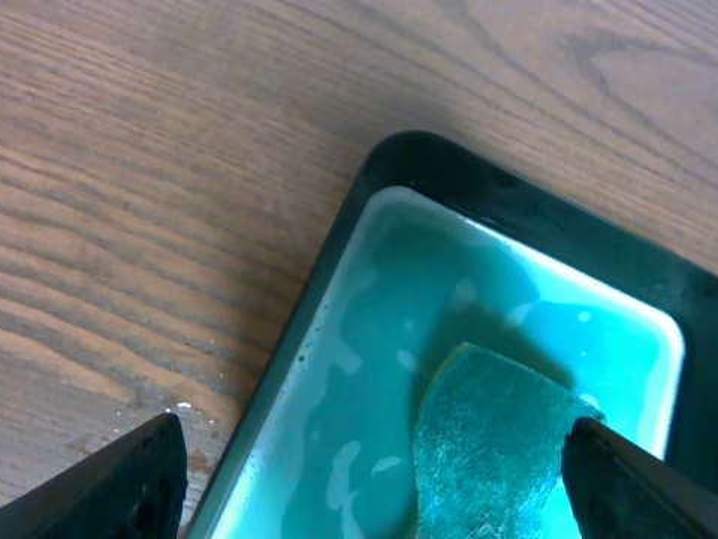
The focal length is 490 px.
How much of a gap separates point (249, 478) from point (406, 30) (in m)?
0.226

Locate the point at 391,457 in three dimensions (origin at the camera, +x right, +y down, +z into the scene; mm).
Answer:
(13, 76, 194)

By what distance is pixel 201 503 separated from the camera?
0.583ft

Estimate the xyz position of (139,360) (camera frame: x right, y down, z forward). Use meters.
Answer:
(-0.085, 0.035, 0.191)

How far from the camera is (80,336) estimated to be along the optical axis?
0.190m

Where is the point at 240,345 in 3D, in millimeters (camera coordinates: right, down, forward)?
(-48, 31, 199)

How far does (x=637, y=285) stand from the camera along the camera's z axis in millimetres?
219

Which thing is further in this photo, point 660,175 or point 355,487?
point 660,175

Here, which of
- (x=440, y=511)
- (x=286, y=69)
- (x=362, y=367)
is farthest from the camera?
(x=286, y=69)

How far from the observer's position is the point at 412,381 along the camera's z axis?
0.204 meters

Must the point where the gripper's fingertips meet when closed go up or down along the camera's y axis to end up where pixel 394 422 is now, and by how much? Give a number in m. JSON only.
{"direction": "down", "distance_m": 0.029}

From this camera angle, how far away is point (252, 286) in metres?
0.206

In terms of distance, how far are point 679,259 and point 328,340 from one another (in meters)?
0.150

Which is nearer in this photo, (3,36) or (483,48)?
(3,36)

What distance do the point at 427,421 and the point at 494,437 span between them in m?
0.025

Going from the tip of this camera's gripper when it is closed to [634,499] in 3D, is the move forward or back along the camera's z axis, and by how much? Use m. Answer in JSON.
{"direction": "back", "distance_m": 0.025}

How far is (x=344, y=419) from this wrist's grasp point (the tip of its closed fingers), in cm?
10.4

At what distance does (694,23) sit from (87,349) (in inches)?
15.00

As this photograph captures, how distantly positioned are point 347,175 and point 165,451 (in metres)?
0.161

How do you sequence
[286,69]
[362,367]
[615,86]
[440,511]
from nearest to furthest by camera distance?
[440,511]
[362,367]
[286,69]
[615,86]

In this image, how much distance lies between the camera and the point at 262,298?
0.205m

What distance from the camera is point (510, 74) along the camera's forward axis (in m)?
0.259

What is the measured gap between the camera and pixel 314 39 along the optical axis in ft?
0.799

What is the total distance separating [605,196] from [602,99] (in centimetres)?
6.0

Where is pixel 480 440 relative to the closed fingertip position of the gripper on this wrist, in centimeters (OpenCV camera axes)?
(4.2, 2.8, 7.9)

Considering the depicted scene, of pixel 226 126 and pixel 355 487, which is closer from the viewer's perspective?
pixel 355 487

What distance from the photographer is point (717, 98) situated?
28.2 centimetres
